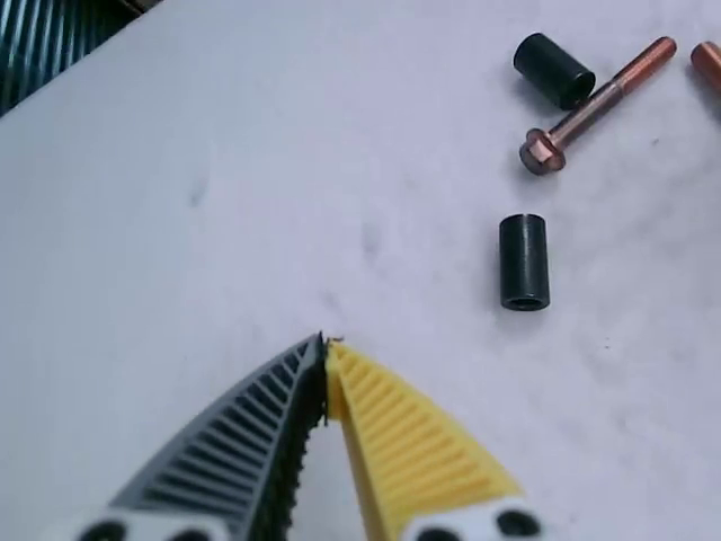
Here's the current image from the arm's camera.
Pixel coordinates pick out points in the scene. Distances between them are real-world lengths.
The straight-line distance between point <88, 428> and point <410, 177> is 21.8 centimetres.
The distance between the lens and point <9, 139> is 45.7 centimetres.
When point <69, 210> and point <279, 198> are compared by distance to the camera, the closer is point <279, 198>.
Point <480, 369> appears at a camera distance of 19.7 centimetres.
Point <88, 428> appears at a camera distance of 27.6 centimetres.
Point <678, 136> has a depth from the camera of 19.4 centimetres.
